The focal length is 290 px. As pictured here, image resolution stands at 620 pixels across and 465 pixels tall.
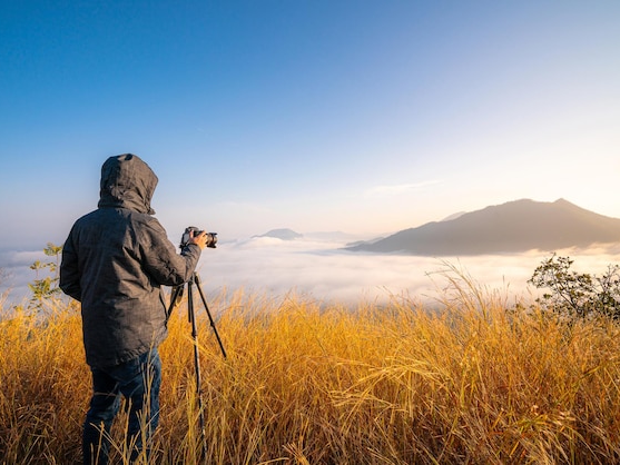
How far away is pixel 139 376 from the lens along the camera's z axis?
1.78 meters

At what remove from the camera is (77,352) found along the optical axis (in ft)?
9.19

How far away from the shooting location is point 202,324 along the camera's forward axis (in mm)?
3585

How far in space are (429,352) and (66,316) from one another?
13.7 ft

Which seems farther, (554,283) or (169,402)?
(554,283)

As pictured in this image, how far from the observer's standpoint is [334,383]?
2.38m

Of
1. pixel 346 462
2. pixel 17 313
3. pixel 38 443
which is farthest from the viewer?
pixel 17 313

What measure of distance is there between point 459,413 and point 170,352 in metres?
2.74

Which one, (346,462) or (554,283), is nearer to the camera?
(346,462)

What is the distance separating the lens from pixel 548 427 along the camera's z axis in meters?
1.48

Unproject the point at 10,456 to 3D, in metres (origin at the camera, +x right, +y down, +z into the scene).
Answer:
(-2.03, 1.52, 1.90)

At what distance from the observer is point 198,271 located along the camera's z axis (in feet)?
7.91

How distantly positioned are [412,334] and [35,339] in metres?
4.04

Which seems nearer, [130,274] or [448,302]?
[130,274]

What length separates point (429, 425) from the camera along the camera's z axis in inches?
71.3

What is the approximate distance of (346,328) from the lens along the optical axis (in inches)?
137

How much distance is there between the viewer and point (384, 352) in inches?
95.6

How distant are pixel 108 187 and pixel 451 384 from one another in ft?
8.36

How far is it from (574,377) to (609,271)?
5.95m

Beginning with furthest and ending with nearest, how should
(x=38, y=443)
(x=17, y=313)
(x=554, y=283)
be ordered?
1. (x=554, y=283)
2. (x=17, y=313)
3. (x=38, y=443)

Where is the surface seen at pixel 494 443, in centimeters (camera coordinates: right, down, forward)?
(94, 108, 151)

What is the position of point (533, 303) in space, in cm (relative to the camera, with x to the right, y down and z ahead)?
(254, 81, 336)

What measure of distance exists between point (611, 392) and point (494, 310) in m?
0.79
